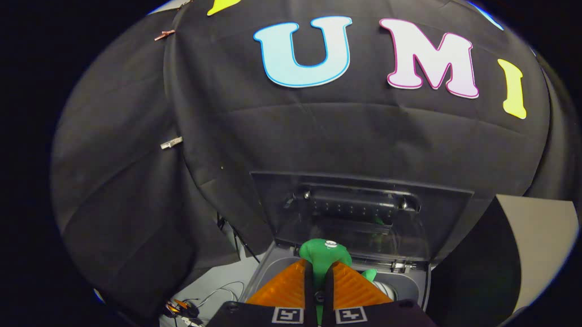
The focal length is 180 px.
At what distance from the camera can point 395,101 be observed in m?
0.506

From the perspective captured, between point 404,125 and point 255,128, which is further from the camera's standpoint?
point 255,128

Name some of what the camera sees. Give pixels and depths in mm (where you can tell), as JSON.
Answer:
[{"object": "lid", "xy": [361, 220], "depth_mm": 318}, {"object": "pale panel", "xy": [542, 243]}, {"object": "green garment", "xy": [325, 254]}, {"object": "washer", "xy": [271, 265], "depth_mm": 363}, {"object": "drum", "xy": [387, 291]}, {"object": "black cloth wall", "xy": [350, 135], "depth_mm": 613}]

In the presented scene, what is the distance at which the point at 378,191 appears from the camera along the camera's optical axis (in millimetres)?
268

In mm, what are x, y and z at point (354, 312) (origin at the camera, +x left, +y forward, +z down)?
(-25, 52, 75)

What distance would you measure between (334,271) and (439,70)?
27.49 inches

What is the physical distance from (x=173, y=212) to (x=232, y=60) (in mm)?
875

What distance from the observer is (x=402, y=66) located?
438mm

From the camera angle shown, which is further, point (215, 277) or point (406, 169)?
point (215, 277)

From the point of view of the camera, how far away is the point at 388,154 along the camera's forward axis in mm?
597

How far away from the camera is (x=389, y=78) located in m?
0.475

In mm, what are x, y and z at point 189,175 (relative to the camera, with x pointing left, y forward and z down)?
(544, 877, 55)

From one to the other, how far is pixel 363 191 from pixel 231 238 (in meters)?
1.207

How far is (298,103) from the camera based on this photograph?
61.1cm

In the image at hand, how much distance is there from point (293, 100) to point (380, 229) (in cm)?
52.7

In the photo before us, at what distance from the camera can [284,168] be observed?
76.0 cm

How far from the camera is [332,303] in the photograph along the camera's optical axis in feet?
0.220

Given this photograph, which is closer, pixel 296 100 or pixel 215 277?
pixel 296 100
